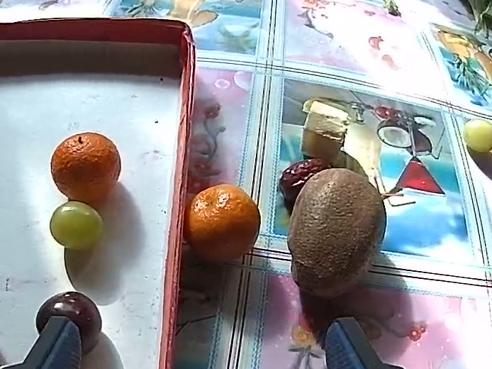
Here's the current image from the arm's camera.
In a horizontally flipped copy of this photo, which side would the tangerine at (221,223) be on compared with the kiwi, left or right?
right
From the camera's view, a person staring at the green grape at (75,223) hears 'look at the kiwi'. Which way do they turn, left or right?
right
Would nudging the tangerine at (221,223) rightward in the camera's view give it more room from the green grape at (75,223)?
yes
The kiwi is smaller than the green grape at (75,223) in real life: false or true?
false
